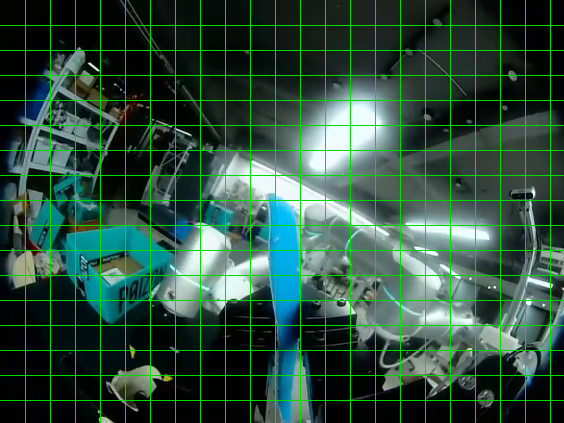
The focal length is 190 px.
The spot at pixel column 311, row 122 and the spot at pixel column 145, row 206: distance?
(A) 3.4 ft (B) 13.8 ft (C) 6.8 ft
B

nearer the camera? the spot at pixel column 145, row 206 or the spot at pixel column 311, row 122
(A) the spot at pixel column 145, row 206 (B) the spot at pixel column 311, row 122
B

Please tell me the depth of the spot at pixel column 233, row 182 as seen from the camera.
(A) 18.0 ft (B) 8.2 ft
A

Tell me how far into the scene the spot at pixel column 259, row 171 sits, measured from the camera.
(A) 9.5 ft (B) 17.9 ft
B

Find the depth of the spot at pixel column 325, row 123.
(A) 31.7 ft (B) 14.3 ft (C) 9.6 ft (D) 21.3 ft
C

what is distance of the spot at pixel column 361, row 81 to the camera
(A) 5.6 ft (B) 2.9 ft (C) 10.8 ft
A

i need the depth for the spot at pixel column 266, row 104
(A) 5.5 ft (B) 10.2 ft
B

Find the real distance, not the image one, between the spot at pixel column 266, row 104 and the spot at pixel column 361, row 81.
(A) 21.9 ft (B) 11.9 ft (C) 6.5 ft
C

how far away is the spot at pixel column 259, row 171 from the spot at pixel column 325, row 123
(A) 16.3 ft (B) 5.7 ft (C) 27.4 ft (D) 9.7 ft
D

